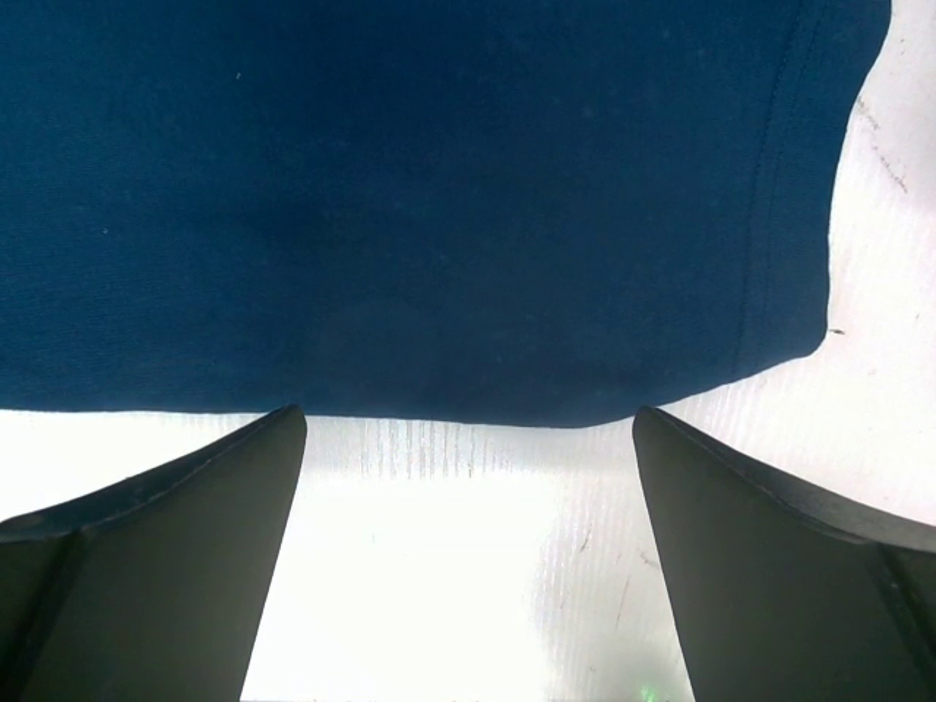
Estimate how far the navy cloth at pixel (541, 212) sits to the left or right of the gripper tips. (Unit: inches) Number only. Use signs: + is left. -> -0.9
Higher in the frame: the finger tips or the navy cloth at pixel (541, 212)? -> the navy cloth at pixel (541, 212)
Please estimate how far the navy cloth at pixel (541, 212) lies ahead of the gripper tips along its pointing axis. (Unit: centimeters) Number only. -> 6.5
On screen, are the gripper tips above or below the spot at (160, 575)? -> above
